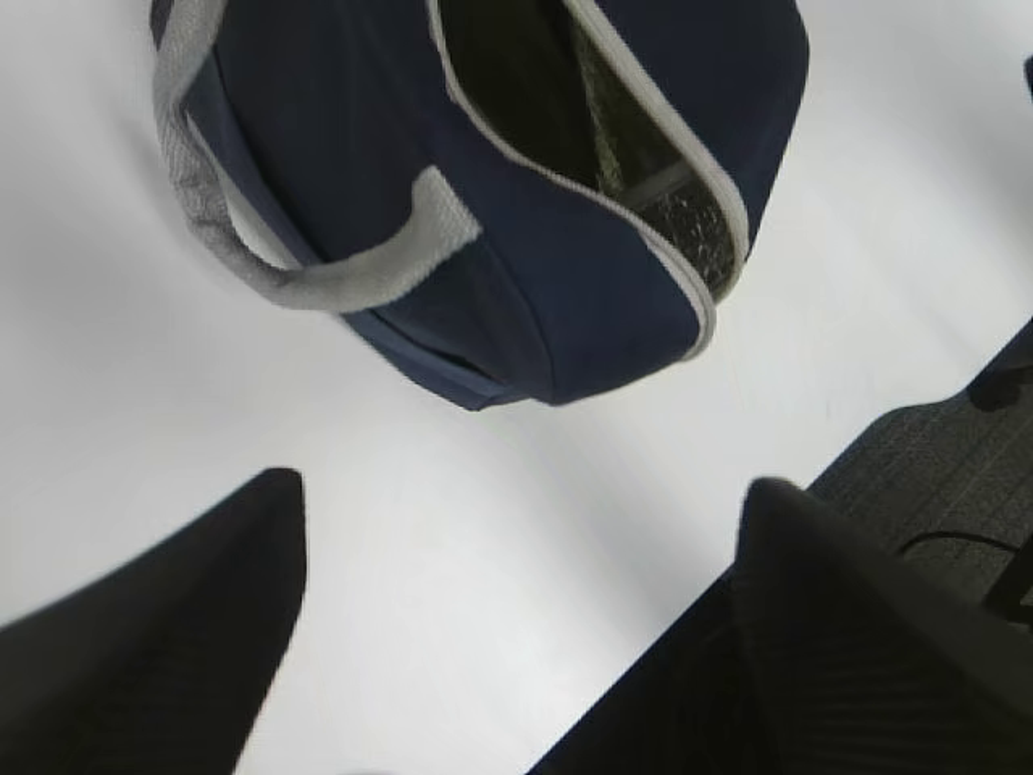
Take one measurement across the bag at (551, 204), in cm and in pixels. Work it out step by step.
Physical size ≈ 20.5 cm
Edges: (181, 204), (765, 204)
Size in the image = 765 - 181 = 584 px
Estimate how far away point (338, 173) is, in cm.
24.4
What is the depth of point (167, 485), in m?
0.350
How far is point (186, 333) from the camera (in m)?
0.357
